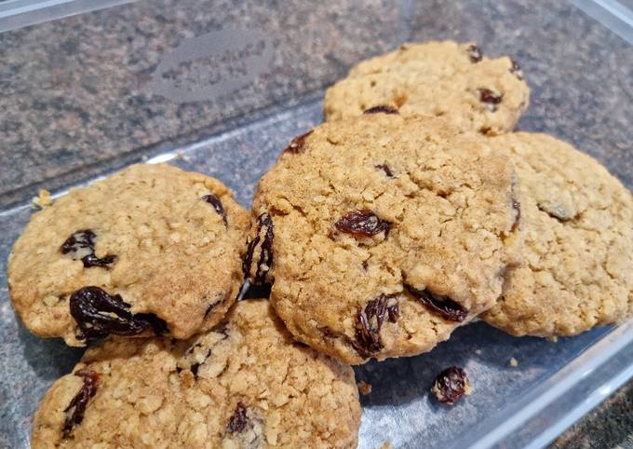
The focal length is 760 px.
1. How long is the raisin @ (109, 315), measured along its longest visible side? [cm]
~2.5 cm
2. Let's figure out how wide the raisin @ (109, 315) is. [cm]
~1.1 cm
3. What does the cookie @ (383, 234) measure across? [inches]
~2.8 in
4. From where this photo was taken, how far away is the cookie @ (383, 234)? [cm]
~19.8 cm
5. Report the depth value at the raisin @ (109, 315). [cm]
~19.1 cm
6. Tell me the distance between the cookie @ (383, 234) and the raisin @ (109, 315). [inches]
~2.9 in
